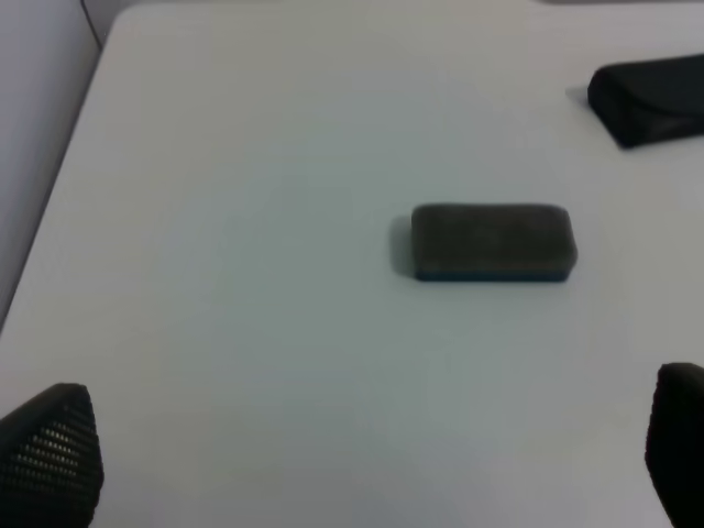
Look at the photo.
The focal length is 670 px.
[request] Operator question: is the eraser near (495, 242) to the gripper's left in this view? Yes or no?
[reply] no
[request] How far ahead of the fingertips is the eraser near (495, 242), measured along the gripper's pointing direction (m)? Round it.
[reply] That'd be 0.33 meters.
